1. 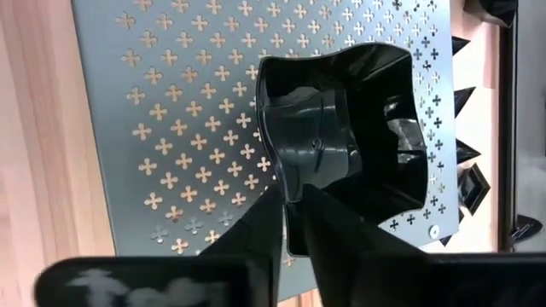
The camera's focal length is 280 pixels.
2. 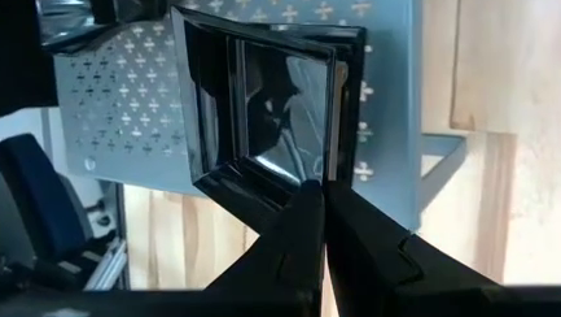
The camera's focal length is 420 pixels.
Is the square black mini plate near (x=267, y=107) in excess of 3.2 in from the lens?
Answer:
Yes.
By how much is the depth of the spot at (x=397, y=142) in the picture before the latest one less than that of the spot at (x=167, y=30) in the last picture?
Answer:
3.0 in.
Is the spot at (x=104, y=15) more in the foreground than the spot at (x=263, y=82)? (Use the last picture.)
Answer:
No.
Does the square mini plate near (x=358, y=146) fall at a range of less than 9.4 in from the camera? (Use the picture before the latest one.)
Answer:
Yes.
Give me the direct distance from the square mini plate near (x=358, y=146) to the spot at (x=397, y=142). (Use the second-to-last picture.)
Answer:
0.7 in.
